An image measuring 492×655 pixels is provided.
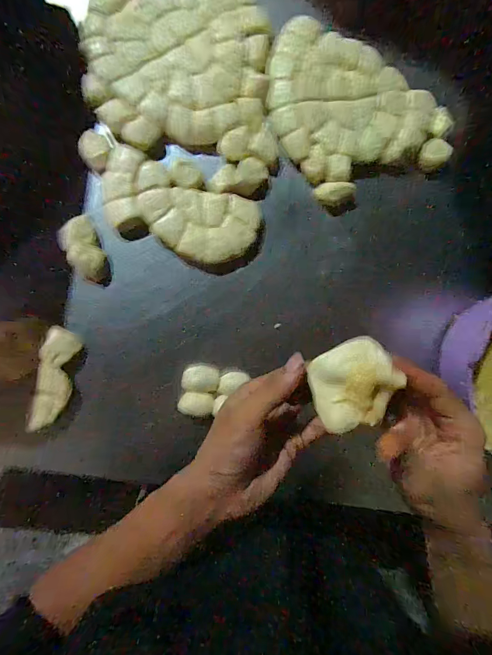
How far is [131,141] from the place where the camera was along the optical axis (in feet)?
1.474

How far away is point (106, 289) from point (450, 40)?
565mm

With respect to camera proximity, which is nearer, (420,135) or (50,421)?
(50,421)

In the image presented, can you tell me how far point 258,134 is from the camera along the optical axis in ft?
1.549

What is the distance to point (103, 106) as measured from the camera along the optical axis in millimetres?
437

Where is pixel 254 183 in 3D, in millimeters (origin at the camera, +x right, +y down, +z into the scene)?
(11, -201, 478)

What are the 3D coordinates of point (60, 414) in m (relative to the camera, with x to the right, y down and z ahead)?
(-0.239, 0.113, 0.444)

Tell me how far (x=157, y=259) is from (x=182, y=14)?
311 millimetres

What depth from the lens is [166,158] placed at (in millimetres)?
461

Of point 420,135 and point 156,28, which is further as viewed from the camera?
point 420,135

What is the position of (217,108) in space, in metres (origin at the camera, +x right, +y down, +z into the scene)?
(-0.037, -0.288, 0.454)

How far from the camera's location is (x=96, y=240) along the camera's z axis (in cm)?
46.3

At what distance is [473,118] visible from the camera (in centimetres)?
46.8

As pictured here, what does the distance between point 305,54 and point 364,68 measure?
8.6 cm

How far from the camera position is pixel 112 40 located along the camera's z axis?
43.6cm

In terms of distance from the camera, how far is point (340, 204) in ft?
1.584

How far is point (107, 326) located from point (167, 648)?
34.6cm

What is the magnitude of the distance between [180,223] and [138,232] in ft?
0.200

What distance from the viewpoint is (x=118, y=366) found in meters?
0.475

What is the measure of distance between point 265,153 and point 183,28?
0.590ft
